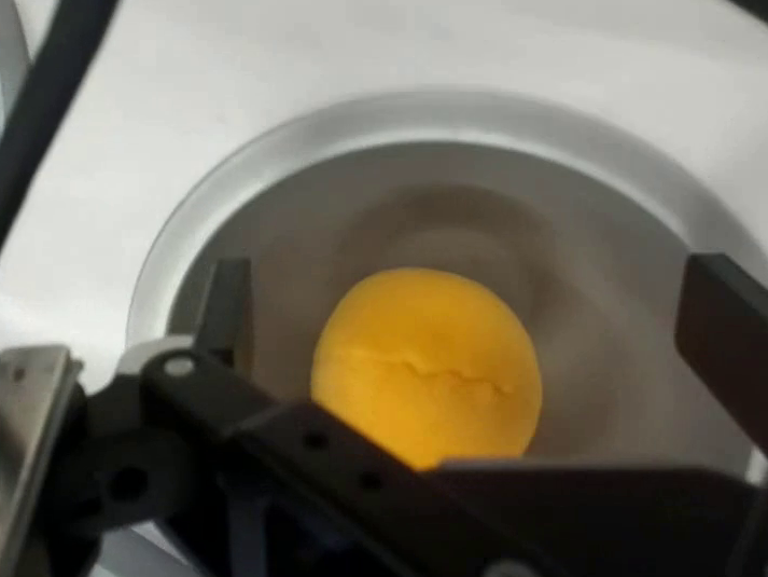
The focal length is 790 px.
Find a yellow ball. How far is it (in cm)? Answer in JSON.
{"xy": [423, 366], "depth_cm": 19.2}
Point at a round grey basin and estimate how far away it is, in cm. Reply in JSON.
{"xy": [457, 115], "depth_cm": 17.5}
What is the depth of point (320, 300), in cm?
21.1
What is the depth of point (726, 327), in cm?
14.1
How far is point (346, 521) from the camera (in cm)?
8.0
